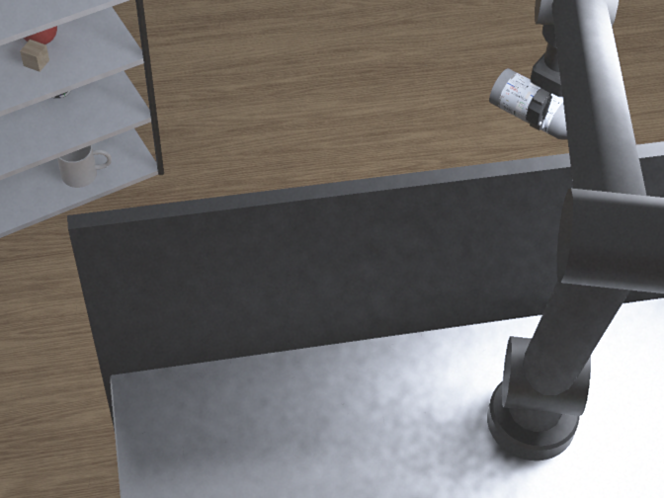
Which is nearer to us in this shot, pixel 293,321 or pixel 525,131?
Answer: pixel 293,321
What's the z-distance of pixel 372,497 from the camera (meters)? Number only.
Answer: 1.52
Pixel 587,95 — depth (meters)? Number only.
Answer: 1.28
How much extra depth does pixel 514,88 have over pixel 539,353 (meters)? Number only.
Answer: 0.38
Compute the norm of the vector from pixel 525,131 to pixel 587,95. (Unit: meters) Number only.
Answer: 1.58
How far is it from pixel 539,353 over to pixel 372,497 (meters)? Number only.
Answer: 0.30
